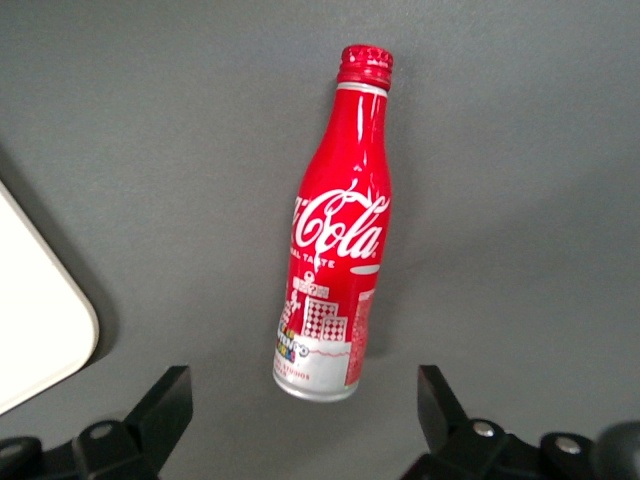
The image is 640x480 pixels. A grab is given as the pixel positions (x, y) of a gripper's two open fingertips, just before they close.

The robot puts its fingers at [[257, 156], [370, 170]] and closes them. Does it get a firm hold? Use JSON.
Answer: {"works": false, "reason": "finger_hits_object"}

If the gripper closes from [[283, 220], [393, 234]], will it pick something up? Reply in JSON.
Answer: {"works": true}

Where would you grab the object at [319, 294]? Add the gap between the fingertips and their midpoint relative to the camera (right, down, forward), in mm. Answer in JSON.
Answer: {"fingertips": [[274, 217], [401, 236]], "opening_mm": 72, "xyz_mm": [8, -7, 217]}

